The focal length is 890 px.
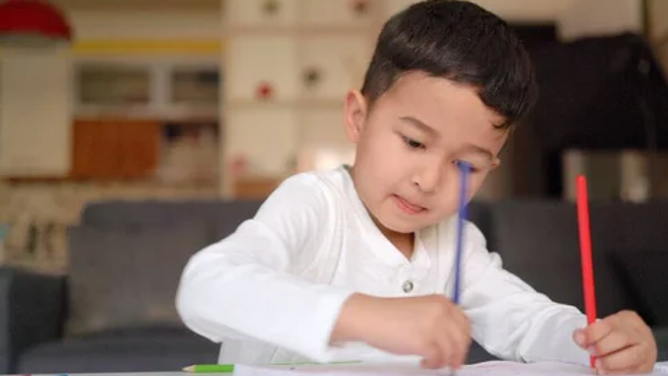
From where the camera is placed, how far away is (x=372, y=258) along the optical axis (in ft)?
3.17

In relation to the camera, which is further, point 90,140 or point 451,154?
point 90,140

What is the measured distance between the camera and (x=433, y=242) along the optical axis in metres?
1.01

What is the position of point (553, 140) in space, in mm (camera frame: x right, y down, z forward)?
(716, -154, 2888)

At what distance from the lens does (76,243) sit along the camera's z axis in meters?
2.28

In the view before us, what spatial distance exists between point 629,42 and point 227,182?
2521 mm

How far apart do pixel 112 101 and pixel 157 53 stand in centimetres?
45

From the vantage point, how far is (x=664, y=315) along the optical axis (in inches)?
72.4

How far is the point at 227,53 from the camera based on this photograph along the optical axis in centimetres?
477

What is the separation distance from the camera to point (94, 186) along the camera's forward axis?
20.5ft

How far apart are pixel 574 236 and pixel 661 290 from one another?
37 cm

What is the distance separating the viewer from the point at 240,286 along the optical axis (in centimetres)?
62

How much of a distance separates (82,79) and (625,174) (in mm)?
3801

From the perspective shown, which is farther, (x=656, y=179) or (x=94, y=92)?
(x=94, y=92)

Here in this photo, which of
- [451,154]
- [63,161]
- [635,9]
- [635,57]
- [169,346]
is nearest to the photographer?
[451,154]

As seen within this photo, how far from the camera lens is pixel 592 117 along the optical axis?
9.15ft

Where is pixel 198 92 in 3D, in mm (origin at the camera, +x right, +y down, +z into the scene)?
(-930, -658, 6168)

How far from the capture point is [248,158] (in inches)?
185

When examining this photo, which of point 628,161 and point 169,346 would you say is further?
point 628,161

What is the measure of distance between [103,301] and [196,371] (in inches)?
60.5

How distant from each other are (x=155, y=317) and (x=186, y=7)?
164 inches

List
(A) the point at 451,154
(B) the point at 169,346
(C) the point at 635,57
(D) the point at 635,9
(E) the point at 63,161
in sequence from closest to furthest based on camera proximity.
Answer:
(A) the point at 451,154 → (B) the point at 169,346 → (C) the point at 635,57 → (D) the point at 635,9 → (E) the point at 63,161

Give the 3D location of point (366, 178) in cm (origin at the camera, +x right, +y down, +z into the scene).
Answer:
(3, -1, 92)
